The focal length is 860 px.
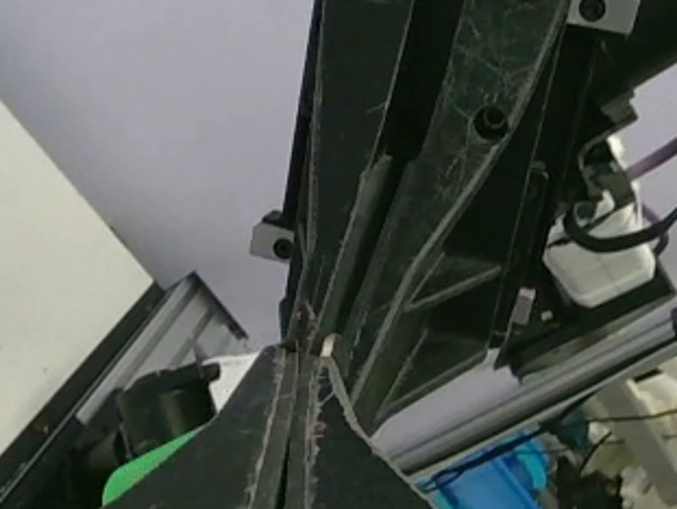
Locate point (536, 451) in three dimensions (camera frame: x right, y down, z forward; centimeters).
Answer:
(28.8, 28.7, 124.2)

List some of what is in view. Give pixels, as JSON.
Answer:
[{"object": "keyring", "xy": [331, 351]}]

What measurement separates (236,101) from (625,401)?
473 millimetres

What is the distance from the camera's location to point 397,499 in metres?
0.083

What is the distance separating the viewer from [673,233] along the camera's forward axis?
2.475 feet

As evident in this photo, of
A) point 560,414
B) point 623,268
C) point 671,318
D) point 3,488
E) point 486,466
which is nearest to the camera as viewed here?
point 623,268

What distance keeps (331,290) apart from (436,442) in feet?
2.443

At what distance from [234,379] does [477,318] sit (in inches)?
14.69

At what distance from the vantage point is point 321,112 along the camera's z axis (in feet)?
0.627

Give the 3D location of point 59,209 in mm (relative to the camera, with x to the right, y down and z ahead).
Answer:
(-259, -41, 791)

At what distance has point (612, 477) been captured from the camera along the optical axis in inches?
61.15

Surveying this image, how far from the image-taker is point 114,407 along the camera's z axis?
0.684 m

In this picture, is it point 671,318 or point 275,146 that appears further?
point 275,146

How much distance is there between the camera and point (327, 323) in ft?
0.564

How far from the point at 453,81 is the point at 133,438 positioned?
44.5 centimetres

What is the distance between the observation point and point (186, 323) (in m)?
0.845

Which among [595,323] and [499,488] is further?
[499,488]

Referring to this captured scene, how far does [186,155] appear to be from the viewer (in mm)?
846
